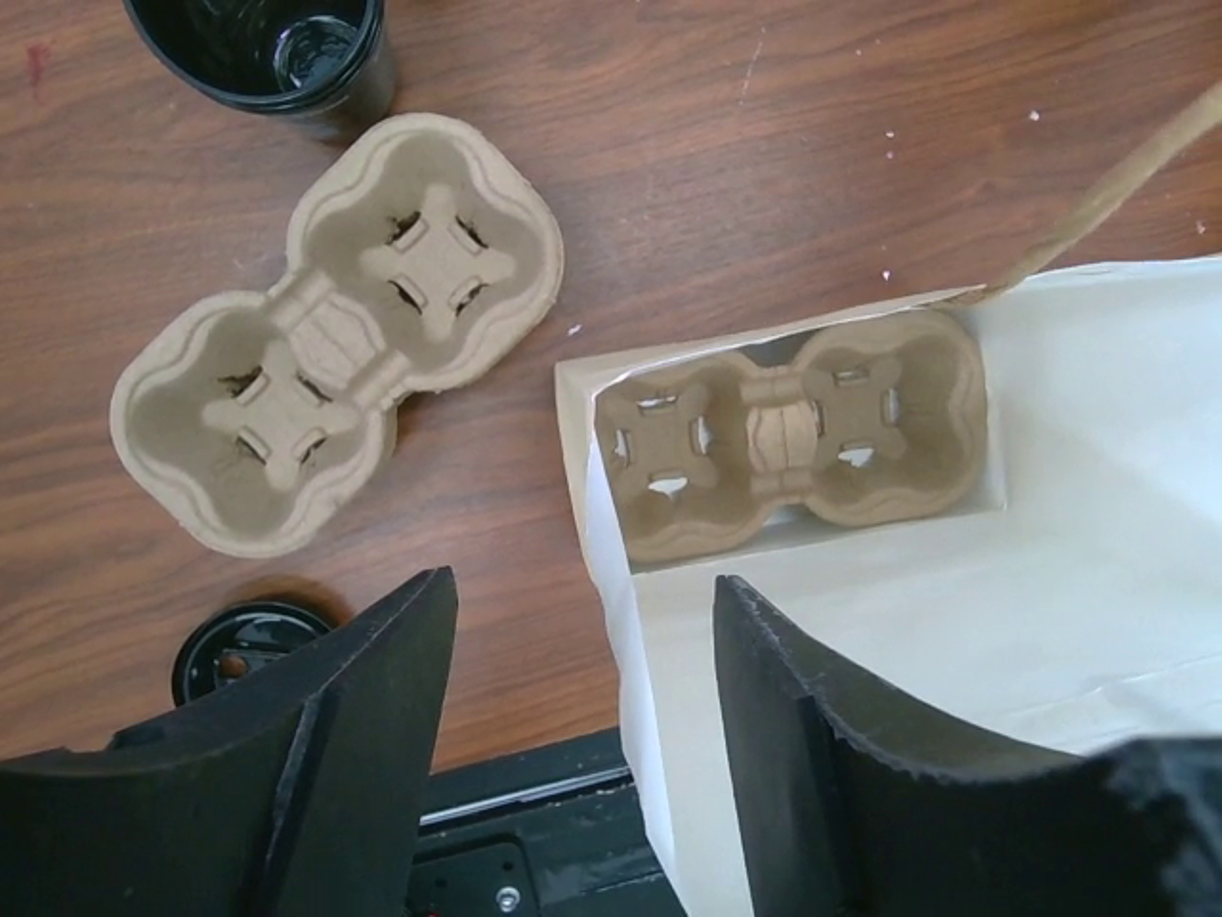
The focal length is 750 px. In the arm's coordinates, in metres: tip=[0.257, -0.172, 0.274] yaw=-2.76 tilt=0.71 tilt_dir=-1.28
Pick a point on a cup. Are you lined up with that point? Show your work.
Cup: pixel (249, 71)
Going straight down, the gripper lands at: (563, 446)
Offset right in the picture ~ -0.141 m
Offset up in the picture ~ 0.174 m
Picture right, in the arm's axes = (cos(yaw), sin(yaw)) = (cos(-2.76), sin(-2.76)) = (-0.928, -0.372)
Picture up, in the arm's axes = (-sin(yaw), cos(yaw)) = (0.372, -0.928)
Move = offset right * picture right + offset up * picture up = -0.141 * (-0.928, -0.372) + 0.174 * (0.372, -0.928) = (0.196, -0.109) m
New position = tip + move = (0.257, -0.172) + (0.196, -0.109) = (0.453, -0.281) m
Length of the move = sqrt(0.196**2 + (-0.109)**2) = 0.224 m
Lined up (within 0.02 m)? 0.224 >= 0.02, so no
